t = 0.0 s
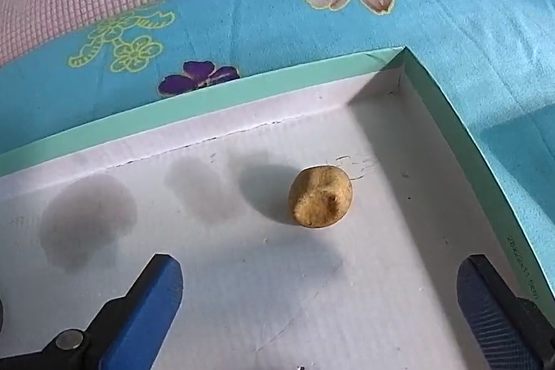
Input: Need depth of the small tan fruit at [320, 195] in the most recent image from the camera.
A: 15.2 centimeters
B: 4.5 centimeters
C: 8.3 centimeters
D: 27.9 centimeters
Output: A
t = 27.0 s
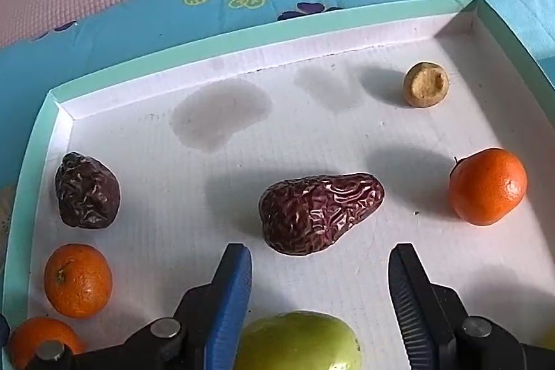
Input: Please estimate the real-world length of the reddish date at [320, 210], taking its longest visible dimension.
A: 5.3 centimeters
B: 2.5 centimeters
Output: A
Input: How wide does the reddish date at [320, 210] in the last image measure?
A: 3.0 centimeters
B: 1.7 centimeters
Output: A
